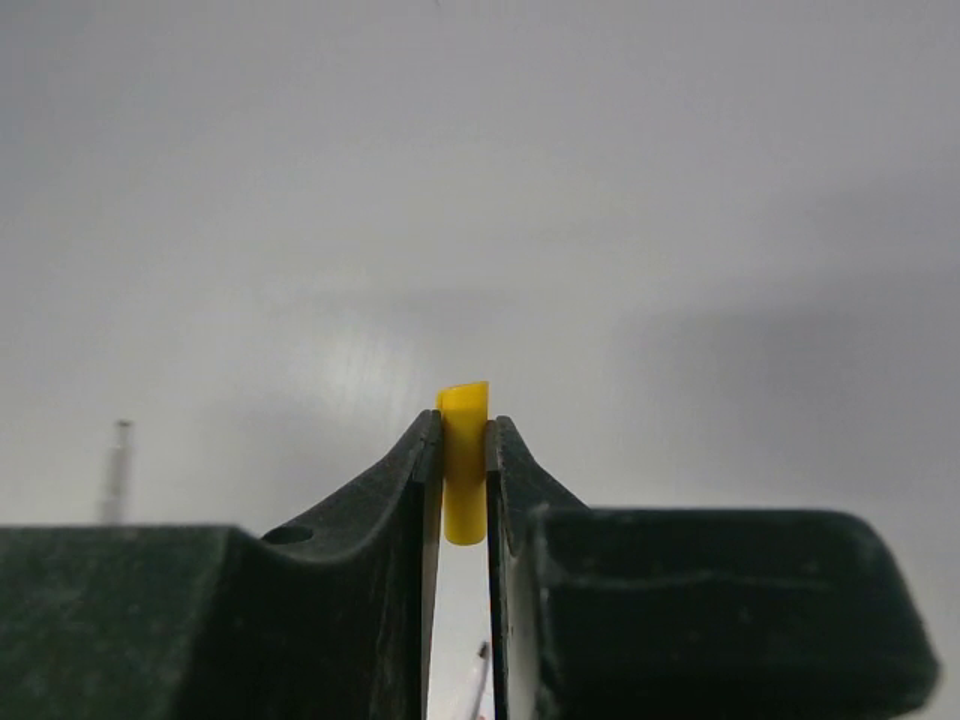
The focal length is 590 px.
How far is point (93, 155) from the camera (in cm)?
46.7
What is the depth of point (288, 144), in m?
0.421
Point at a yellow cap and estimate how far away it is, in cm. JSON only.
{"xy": [464, 408], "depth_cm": 14.6}
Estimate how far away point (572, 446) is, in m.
0.305
